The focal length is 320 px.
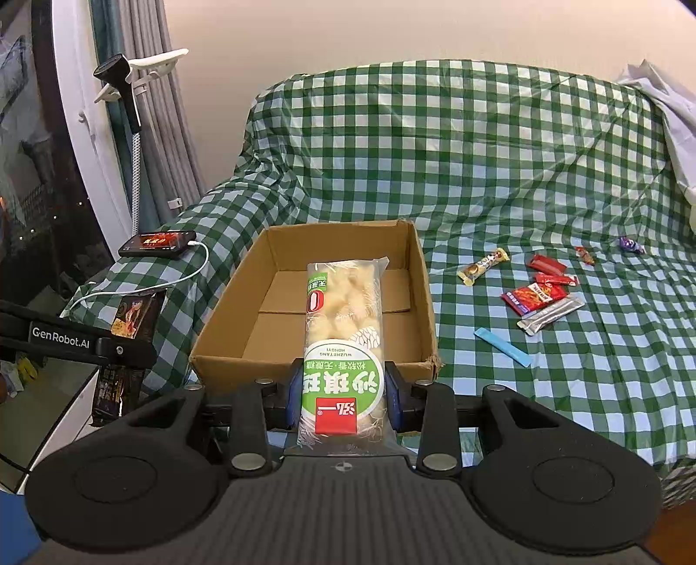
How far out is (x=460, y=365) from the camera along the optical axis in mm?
457

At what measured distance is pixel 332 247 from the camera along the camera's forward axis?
62.3 cm

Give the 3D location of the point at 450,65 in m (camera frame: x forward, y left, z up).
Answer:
(0.644, -0.267, 0.568)

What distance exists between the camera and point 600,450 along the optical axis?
4.8cm

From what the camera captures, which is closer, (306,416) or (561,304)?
(306,416)

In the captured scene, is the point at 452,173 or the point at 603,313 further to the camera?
the point at 452,173

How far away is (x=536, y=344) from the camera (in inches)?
18.05

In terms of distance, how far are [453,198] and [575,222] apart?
33.2 centimetres

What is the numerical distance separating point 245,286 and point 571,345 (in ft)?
1.801

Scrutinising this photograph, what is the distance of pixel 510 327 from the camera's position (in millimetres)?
500

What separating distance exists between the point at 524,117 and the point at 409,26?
1.367 ft

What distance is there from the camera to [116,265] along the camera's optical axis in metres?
0.492

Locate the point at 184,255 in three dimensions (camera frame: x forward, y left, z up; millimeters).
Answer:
(531, 286, 64)

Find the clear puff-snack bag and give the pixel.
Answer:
(343, 343)

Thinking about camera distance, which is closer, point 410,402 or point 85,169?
point 410,402

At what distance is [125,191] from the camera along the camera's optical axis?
915mm

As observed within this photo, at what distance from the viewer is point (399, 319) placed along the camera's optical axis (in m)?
0.516

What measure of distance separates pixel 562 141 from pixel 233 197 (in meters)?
0.827

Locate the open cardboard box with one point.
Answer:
(424, 304)
